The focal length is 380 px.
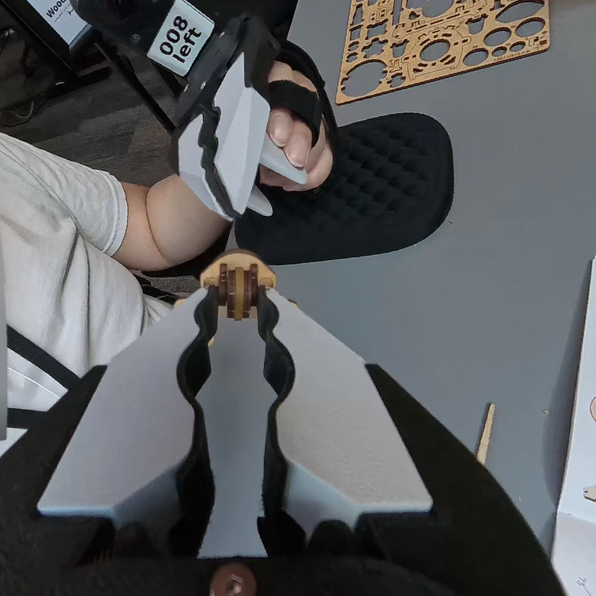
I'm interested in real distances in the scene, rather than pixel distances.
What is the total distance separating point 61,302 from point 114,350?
0.218 feet

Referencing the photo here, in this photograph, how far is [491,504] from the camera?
0.223 feet

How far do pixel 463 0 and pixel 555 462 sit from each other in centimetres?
39.4

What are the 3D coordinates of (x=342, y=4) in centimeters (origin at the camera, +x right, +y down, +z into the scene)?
(4.3, -32.4, 46.2)

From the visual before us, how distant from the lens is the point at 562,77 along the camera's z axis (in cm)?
32.8

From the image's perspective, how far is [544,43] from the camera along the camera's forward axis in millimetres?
344

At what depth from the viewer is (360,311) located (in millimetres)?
307

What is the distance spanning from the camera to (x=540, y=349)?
0.26m

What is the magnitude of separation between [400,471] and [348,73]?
427mm

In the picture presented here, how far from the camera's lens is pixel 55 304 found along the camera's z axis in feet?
0.98

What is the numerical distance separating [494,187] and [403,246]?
73 millimetres

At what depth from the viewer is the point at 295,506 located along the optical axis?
7.0 centimetres

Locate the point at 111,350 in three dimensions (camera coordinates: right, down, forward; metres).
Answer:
(-0.182, 0.051, 0.346)

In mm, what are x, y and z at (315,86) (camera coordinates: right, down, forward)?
(8, -131, 254)

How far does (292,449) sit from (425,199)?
27.1cm

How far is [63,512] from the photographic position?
0.183 feet

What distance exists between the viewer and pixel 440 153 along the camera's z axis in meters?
0.32
